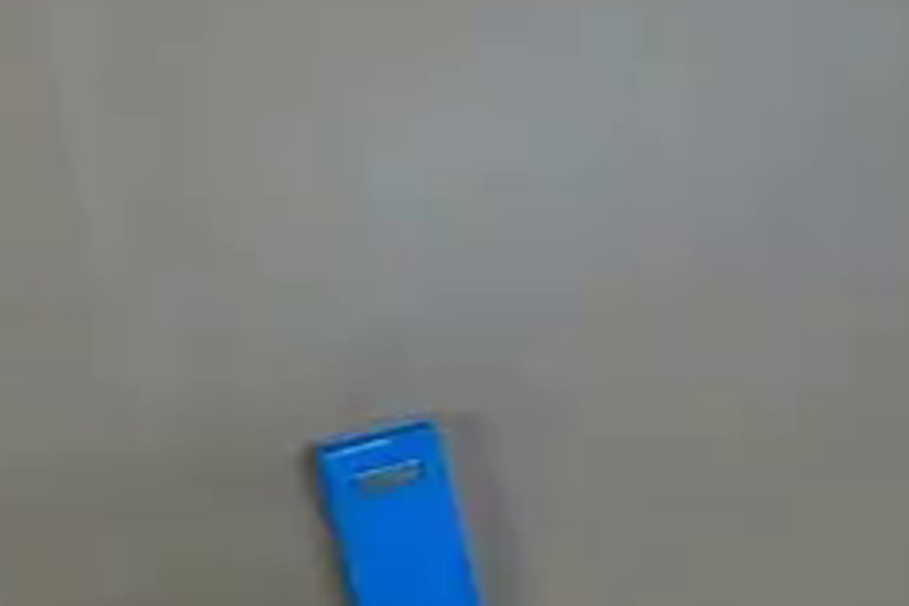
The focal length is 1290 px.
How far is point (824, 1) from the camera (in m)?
0.57
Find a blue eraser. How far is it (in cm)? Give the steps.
Location: (384, 477)
Edge pixels: (345, 566), (465, 538)
Span in the image = √((465 - 345)² + (566 - 538)²) = 123 px
Physical span ≈ 5.3 cm
Distance from the camera = focal length · physical span / span in the image = 1290 · 5.3 / 123 = 55.6 cm
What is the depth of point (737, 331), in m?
0.58
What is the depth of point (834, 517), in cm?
58.3
